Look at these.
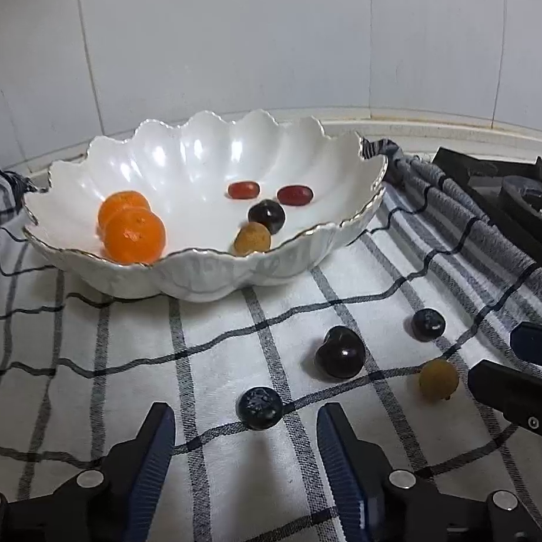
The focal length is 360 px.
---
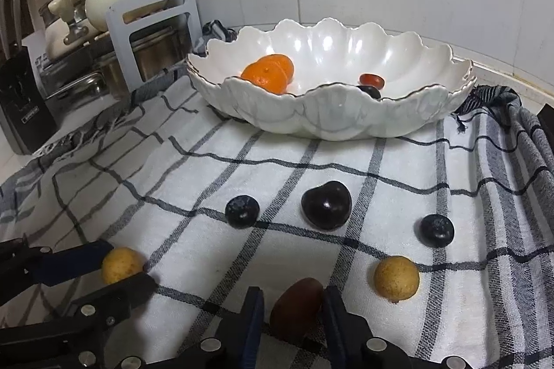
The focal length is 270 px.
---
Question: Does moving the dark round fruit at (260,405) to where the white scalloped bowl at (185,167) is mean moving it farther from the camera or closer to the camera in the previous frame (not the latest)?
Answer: farther

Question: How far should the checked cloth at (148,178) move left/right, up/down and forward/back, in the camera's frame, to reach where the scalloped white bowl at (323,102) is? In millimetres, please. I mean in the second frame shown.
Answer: right 140, up 32 and back 60

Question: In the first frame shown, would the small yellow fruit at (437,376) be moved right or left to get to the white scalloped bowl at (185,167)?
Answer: left

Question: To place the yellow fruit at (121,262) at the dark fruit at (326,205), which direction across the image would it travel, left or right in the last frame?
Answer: right

